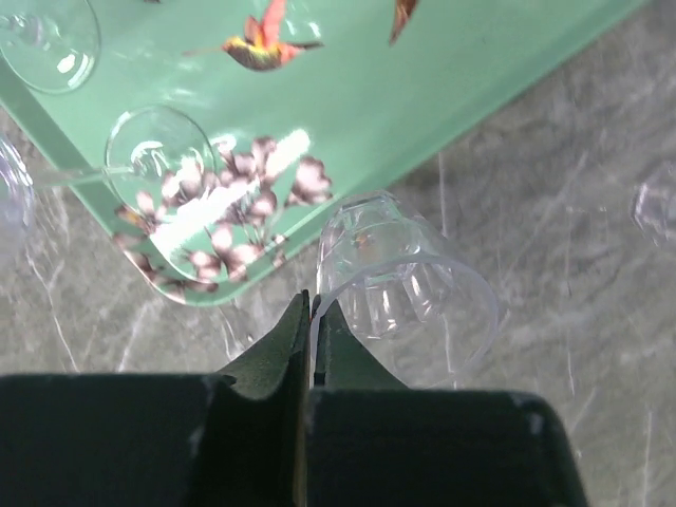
- distance from camera to the spot at 486,107 (cm)? Roughly is fine.
- 23 centimeters
- How far into the scene is the teal flowered rectangular tray at 444,94, counting from the camera (cm)? Roughly is fine.
- 24 centimeters
- Determine whether the spot at 17,323 is positioned at a distance of less than 60 centimeters from the camera. Answer yes or no.
- yes
- How much depth separates the spot at 195,41 from the spot at 227,348 (cm)? Roughly is fine.
- 6 centimeters
- What's the camera depth reading for the spot at 637,428 (cm)? Roughly is fine.
- 28 centimeters
